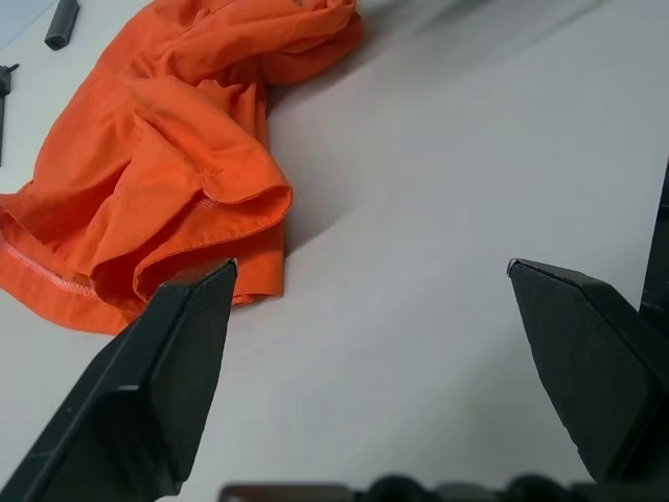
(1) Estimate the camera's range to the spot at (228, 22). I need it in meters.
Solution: It's 0.26m away.
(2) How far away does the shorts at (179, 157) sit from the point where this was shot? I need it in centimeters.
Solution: About 23cm.
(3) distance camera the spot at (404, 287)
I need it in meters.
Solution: 0.19m, roughly.
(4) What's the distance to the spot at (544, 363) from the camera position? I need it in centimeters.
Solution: Around 9cm.
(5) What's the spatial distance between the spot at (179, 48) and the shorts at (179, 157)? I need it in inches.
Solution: 3in or so.
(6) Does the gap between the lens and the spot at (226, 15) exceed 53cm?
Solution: no
